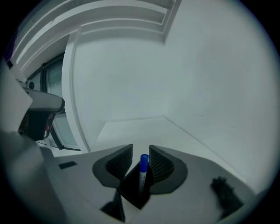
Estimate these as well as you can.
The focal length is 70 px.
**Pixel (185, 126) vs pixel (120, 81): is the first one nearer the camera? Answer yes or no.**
Yes.

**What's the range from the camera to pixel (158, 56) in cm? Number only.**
53

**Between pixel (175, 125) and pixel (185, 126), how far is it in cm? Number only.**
10

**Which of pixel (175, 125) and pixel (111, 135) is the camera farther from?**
pixel (175, 125)

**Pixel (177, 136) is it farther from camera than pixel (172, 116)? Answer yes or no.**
No.

